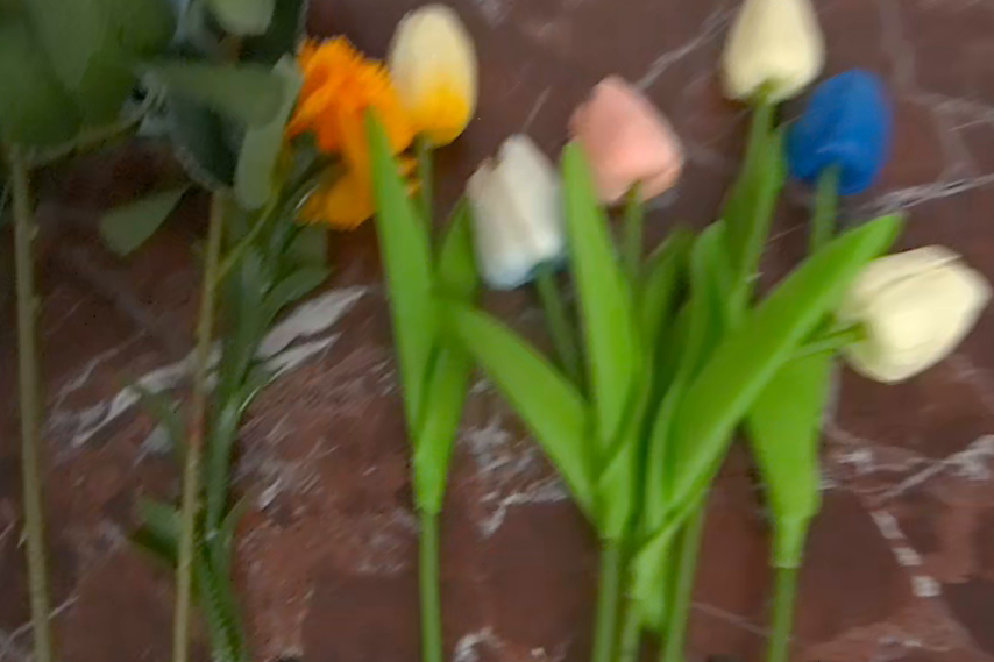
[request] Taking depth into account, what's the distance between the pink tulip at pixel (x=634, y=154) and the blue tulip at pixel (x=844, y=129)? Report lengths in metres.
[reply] Somewhere around 0.078 m.
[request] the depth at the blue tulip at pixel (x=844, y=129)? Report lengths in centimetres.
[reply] Depth: 27.7 cm.
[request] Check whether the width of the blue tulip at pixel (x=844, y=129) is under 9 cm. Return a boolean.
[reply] True
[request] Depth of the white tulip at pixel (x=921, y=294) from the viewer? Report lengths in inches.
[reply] Close to 9.7 in.
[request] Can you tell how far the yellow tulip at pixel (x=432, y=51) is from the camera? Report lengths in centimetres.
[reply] Maybe 27.2 cm.
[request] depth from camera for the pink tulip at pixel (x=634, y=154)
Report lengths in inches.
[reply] About 10.4 in from the camera.
